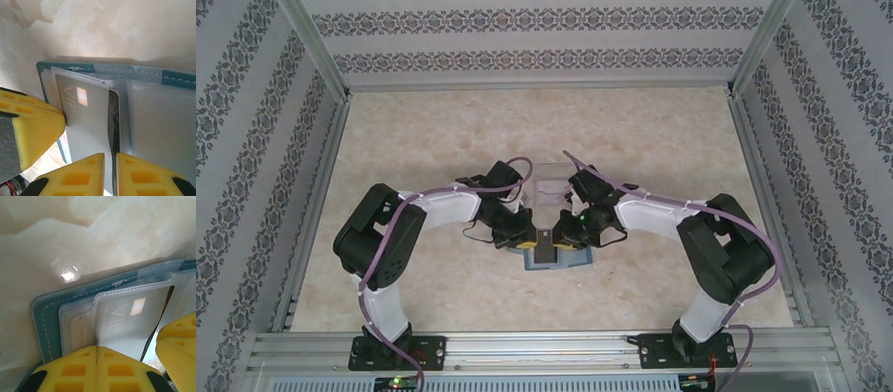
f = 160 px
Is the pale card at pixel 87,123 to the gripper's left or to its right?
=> left
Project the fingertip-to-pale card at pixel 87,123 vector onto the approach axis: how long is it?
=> 20 millimetres
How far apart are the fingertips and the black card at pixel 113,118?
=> 25 millimetres
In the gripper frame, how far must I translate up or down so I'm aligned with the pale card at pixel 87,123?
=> up by 13 millimetres
